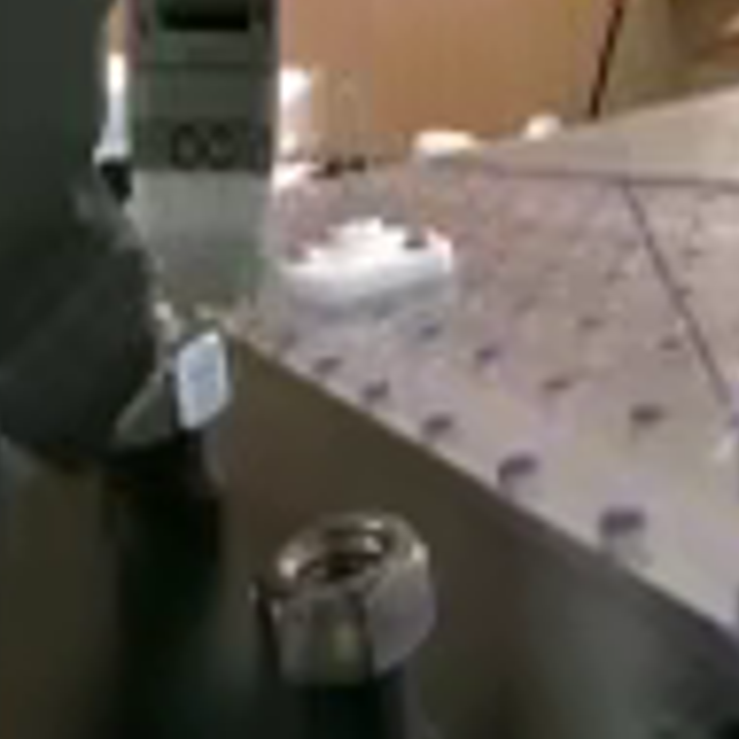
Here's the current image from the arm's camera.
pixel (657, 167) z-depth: 41.0 cm
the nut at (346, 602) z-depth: 8.2 cm
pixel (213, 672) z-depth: 10.9 cm
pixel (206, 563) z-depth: 13.3 cm
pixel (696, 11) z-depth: 330.5 cm
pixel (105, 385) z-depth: 13.8 cm
